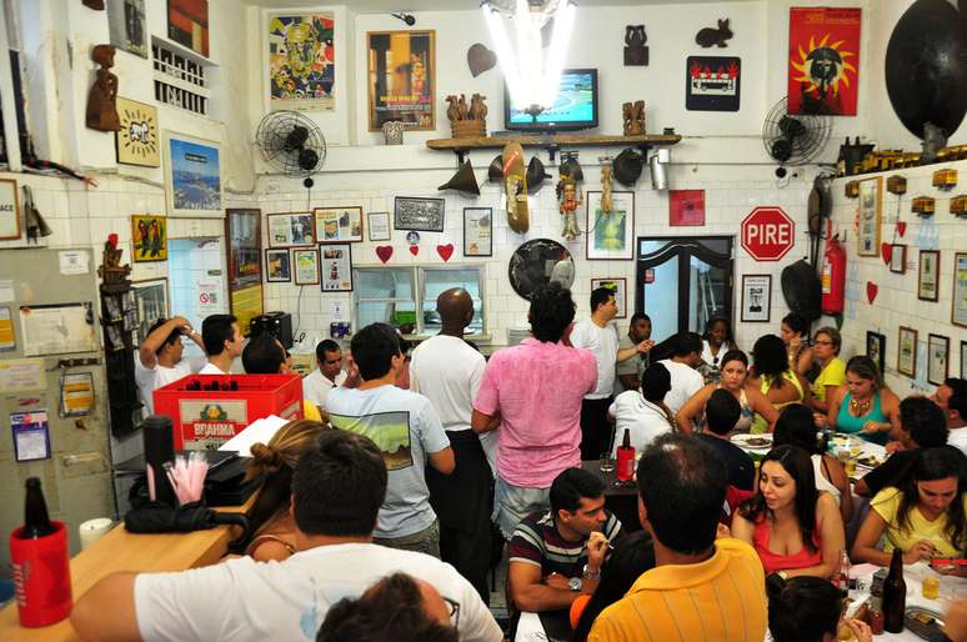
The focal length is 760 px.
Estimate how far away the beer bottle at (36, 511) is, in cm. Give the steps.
Endpoints: (37, 476), (34, 538)
True size ≈ 12.8 cm
Size in pixels = √((37 − 34)² + (538 − 476)²) = 62 px
Distance from the camera = focal length × true size / size in pixels = 760 × 12.8 / 62 = 156.9 cm
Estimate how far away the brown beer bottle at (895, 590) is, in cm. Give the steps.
Endpoints: (897, 548), (892, 633)
True size ≈ 34.0 cm
Size in pixels = √((897 − 892)² + (633 − 548)²) = 85 px
Distance from the camera = focal length × true size / size in pixels = 760 × 34.0 / 85 = 304.0 cm
